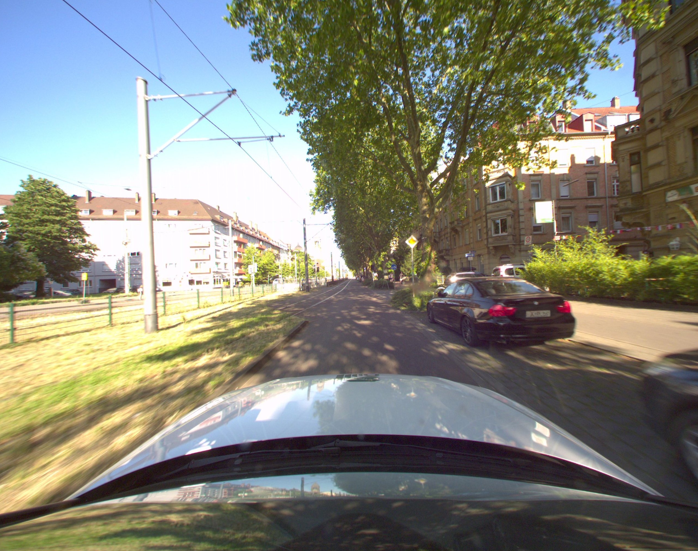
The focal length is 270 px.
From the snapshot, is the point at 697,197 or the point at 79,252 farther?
the point at 79,252

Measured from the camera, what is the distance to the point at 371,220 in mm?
31087

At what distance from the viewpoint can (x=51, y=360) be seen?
5.56 metres

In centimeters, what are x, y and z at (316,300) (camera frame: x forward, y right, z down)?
(1908, -230, 176)

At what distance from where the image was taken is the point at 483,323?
4.89m

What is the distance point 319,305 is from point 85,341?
9.48 m

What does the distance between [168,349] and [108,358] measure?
1.01m

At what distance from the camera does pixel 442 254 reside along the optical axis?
138 ft

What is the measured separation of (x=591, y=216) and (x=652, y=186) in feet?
58.6

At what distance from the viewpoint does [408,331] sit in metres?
7.30

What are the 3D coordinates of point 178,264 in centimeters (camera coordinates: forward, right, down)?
(5774, -3639, -224)

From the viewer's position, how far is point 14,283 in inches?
1162

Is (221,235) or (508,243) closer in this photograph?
(508,243)

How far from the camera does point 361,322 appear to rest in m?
9.05

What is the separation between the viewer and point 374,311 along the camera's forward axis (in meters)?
11.7

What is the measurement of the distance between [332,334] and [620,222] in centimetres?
1589

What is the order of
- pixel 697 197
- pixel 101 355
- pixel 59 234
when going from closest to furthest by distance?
pixel 101 355, pixel 697 197, pixel 59 234

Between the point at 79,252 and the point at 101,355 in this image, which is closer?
the point at 101,355

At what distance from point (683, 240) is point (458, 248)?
26150mm

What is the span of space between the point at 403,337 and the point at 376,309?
19.1 feet

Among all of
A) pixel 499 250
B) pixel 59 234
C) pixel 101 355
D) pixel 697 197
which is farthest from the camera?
pixel 59 234

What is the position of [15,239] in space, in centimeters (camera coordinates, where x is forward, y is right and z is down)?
(3532, -4317, -458)

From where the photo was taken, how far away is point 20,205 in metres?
35.2
